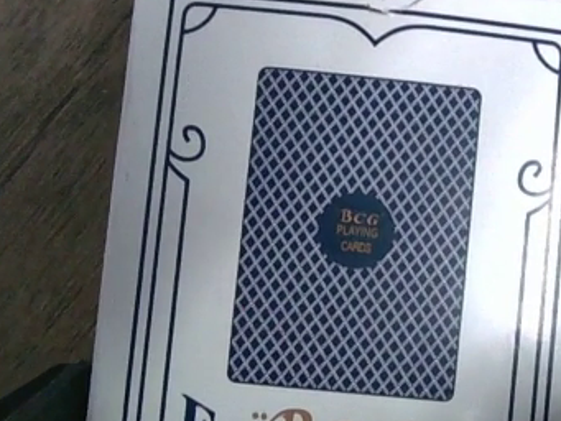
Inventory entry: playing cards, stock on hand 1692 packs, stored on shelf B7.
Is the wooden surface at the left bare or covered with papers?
The visible wooden surface is mostly bare, with no papers on it.
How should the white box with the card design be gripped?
Gently, by its sides, without crushing it.
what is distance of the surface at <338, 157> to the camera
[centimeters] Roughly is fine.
8 cm
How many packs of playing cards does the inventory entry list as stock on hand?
The entry lists 1692 packs on hand.
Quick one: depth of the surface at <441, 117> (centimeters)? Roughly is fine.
8 cm
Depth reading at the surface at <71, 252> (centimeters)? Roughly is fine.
10 cm
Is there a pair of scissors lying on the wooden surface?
No, there are no scissors in view.
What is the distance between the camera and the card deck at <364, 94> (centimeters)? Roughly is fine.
8 cm
